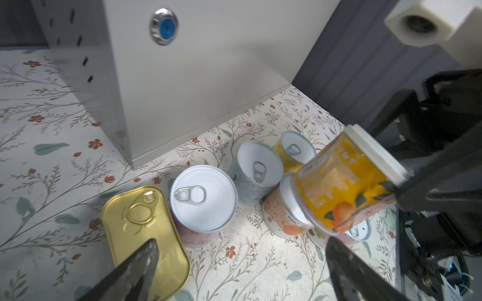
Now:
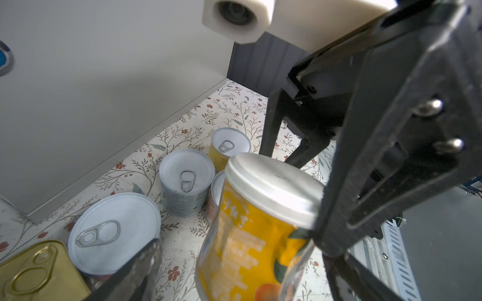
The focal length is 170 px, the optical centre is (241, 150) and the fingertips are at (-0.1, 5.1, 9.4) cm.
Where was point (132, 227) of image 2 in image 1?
[215, 198]
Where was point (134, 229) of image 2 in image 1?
[217, 200]
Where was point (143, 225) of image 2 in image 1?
[224, 199]
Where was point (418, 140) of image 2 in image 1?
out of view
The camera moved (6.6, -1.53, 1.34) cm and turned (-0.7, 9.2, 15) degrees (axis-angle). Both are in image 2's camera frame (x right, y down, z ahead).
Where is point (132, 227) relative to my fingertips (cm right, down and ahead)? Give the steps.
Match in image 1: (215, 198)
Lens distortion: small
Without the rotation = (215, 198) rotated by (0.7, -9.2, -15) degrees = (200, 206)
Shift in x = 200 − 132 = 68 px
Pixels from centre = 200 − 241 = -41 px
Depth = (focal length × move right − pixels from centre × move ahead) ÷ shift = (170 × 6.6 − (-41) × 1.34) ÷ 68 = (1122 − (-54.94)) ÷ 68 = 1176.94 ÷ 68 = 17.3 cm
Right of the camera ≈ -11.2 cm
Down from the camera ≈ 7.4 cm
From the fingertips = (right, down, depth) − fingertips = (-11.2, 7.4, 17.3) − (-0.1, 5.1, 9.4) = (-11.1, 2.3, 7.9) cm
Would the fingertips close on that exact spot? no
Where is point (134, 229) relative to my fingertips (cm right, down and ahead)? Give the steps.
Match in image 1: (217, 200)
Lens distortion: small
Without the rotation = (217, 200) rotated by (0.7, -9.2, -15) degrees = (203, 207)
Shift in x = 203 − 134 = 69 px
Pixels from centre = 203 − 241 = -38 px
Depth = (focal length × move right − pixels from centre × move ahead) ÷ shift = (170 × 6.6 − (-38) × 1.34) ÷ 69 = (1122 − (-50.92)) ÷ 69 = 1172.92 ÷ 69 = 17.0 cm
Right of the camera ≈ -10.7 cm
Down from the camera ≈ 7.4 cm
From the fingertips = (right, down, depth) − fingertips = (-10.7, 7.4, 17.0) − (-0.1, 5.1, 9.4) = (-10.6, 2.3, 7.6) cm
Would the fingertips close on that exact spot? no
